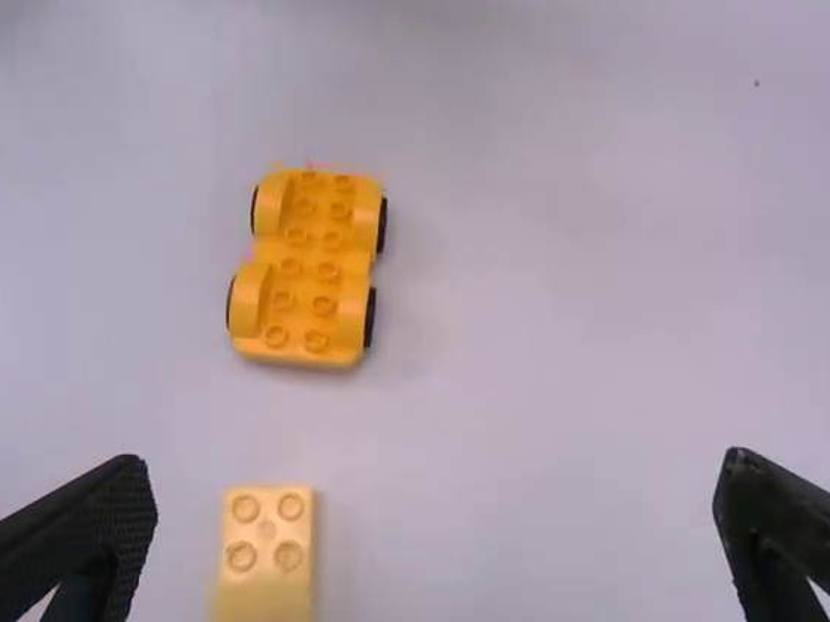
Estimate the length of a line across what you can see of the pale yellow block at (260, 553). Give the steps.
Actual span ~ 3.1 cm
Edge pixels: (222, 553), (311, 553)
Span in the image = 311 - 222 = 89 px
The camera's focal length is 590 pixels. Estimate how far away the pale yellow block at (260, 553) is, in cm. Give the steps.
Distance from the camera = focal length * actual span / span in the image = 590 * 3.1 / 89 = 20.6 cm
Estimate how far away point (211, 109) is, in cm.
32.1
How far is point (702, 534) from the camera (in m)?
0.244
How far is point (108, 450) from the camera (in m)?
0.236
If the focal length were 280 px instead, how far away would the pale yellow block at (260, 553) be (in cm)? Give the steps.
Distance from the camera = focal length * actual span / span in the image = 280 * 3.1 / 89 = 9.8 cm
